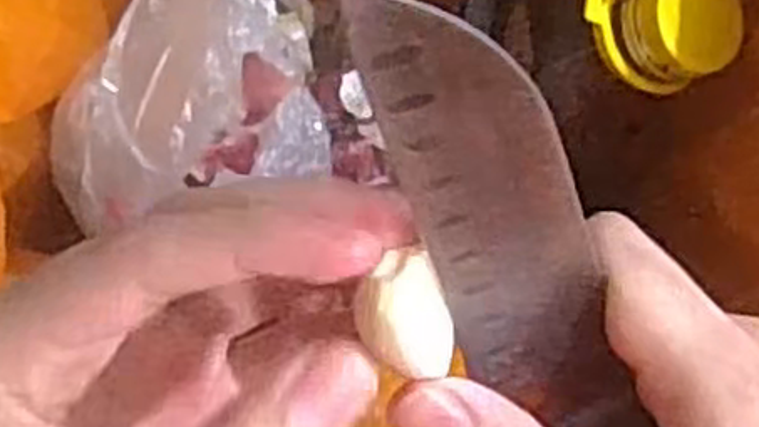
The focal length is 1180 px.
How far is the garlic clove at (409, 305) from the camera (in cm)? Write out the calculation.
Edges: (409, 246), (409, 380)
Real span ≈ 2.6 cm
Span in the image = 380 − 246 = 134 px
Depth = focal length × real span ÷ span in the image = 1180 × 2.6 ÷ 134 = 22.9 cm
